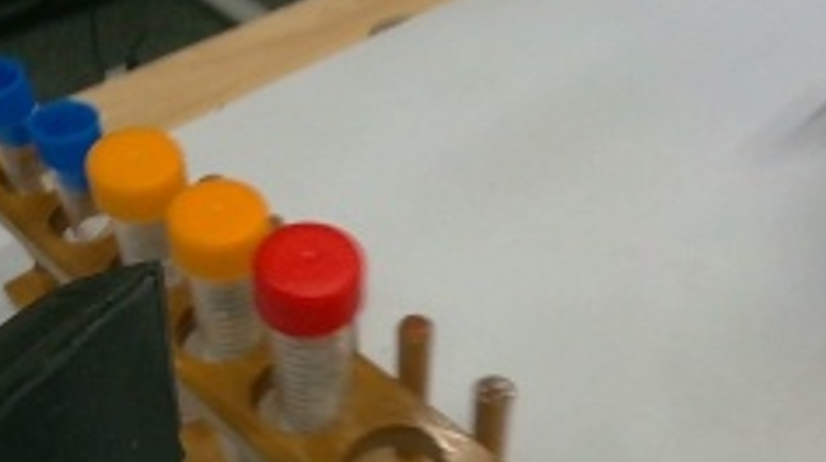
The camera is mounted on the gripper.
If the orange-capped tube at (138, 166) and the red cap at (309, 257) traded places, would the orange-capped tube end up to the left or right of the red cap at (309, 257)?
Right
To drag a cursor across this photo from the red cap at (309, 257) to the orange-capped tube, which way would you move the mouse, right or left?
Left
